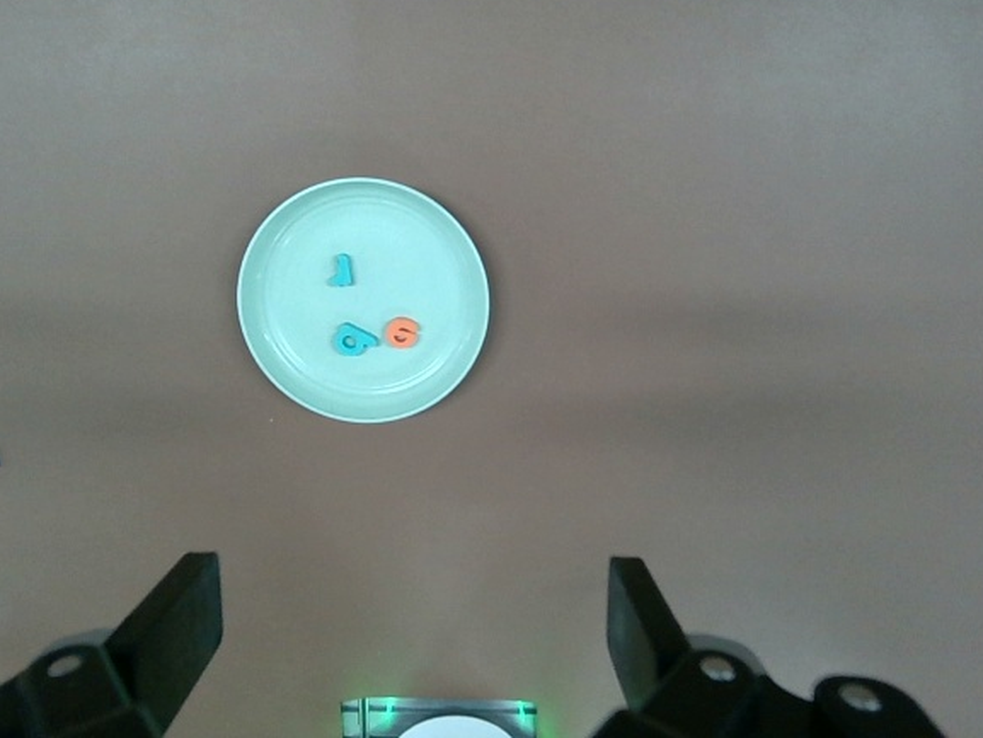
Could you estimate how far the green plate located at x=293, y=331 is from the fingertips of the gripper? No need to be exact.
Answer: Approximately 41 cm
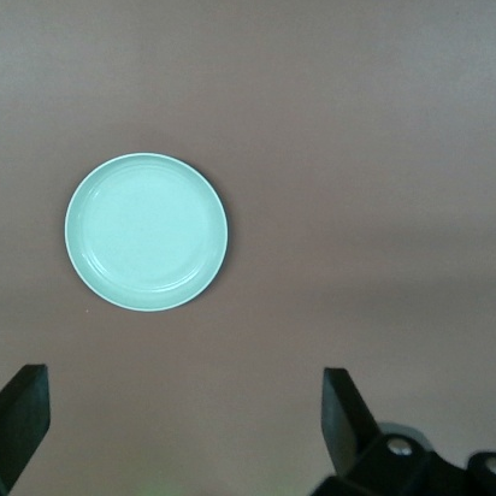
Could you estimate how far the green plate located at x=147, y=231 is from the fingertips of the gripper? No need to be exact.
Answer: Approximately 44 cm
